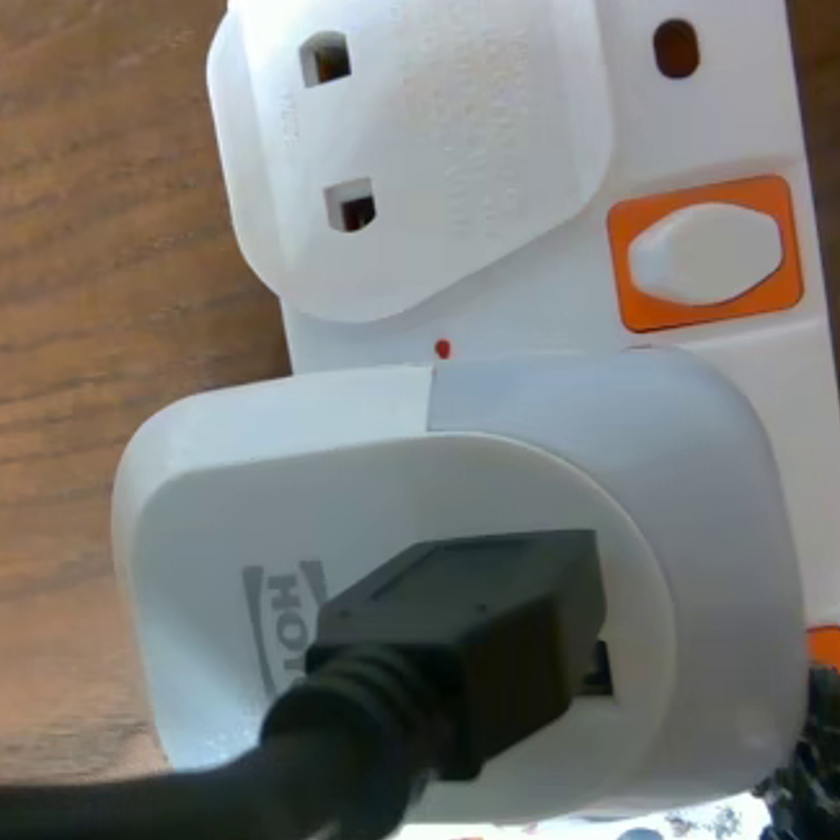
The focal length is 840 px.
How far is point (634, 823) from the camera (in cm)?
10.3
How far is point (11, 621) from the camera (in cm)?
16.4
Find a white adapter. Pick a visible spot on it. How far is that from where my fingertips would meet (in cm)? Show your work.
Where the fingertips would meet: at (310, 751), depth ≈ 9.5 cm
White adapter: at (513, 146), depth ≈ 9.5 cm
Forward = object depth - fingertip depth = 9.5 - 9.5 = 0.0 cm
Right of the fingertips ≈ 2.3 cm
Down from the fingertips ≈ -6.9 cm
Straight-line distance = √(forward² + right² + down²) = √(0.0² + 2.3² + (-6.9)²) = 7.3 cm
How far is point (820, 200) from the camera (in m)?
0.11
